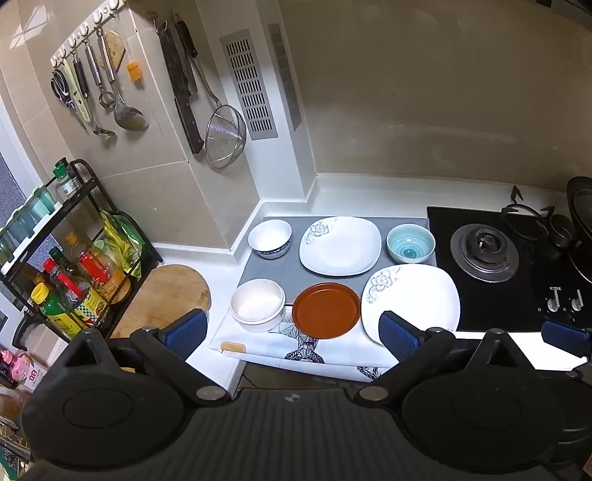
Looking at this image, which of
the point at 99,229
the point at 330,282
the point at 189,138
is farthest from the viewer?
the point at 99,229

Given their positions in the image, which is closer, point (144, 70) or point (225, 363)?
point (144, 70)

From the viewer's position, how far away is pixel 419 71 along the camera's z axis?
0.554 metres

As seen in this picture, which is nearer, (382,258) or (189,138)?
(189,138)

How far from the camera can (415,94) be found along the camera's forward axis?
60.9 cm

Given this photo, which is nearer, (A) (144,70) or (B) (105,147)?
(A) (144,70)

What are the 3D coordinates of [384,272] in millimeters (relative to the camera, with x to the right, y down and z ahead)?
(211, 56, 615)

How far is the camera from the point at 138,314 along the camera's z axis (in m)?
0.678

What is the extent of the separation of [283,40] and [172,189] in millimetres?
480

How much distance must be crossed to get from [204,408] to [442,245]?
725 millimetres

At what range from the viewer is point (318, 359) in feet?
1.697

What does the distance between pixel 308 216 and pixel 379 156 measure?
292 mm

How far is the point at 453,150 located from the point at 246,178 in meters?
0.626

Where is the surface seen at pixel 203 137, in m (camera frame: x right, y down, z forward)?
(-0.205, -0.253, 0.575)

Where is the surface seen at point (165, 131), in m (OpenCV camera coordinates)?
(-0.274, -0.251, 0.511)

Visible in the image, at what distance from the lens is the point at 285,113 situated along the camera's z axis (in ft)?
2.158

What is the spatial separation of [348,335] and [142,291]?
60.0 cm

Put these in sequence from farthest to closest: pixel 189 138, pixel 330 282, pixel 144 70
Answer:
pixel 330 282, pixel 189 138, pixel 144 70

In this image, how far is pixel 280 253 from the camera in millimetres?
735

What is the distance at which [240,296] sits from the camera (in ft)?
2.165

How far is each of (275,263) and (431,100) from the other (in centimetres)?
62.3

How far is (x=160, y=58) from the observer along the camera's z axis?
1.341 feet

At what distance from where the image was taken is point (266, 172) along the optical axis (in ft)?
2.661
